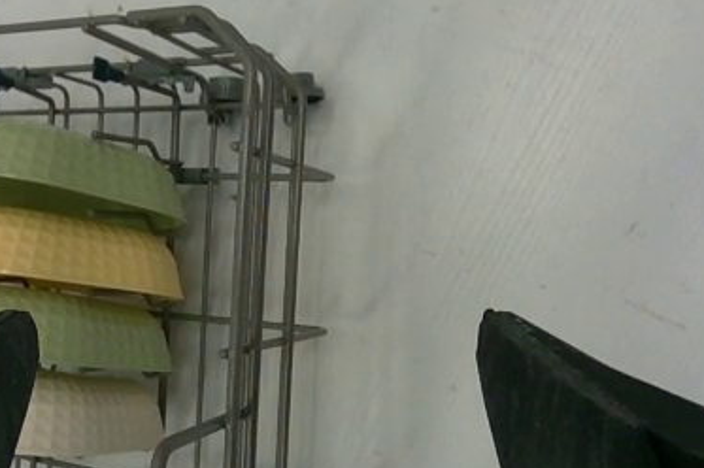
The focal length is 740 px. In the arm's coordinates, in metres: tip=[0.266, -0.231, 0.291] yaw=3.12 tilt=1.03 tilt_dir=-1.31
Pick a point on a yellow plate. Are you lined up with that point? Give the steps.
Yellow plate: at (44, 250)
Going straight down, the gripper lands at: (496, 311)
Error right in the picture ≈ -0.185 m
Error up in the picture ≈ 0.031 m
Picture right, in the arm's axes = (cos(yaw), sin(yaw)) = (cos(3.12), sin(3.12)) = (-1.000, 0.022)
Picture up, in the arm's axes = (-sin(yaw), cos(yaw)) = (-0.022, -1.000)
Move = error right × picture right + error up × picture up = -0.185 × (-1.000, 0.022) + 0.031 × (-0.022, -1.000) = (0.184, -0.035) m
New position = tip + move = (0.266, -0.231) + (0.184, -0.035) = (0.450, -0.266) m
Distance to move = √(0.184² + (-0.035)²) = 0.187 m
Lined up (within 0.02 m)? 0.187 ≥ 0.02, so no
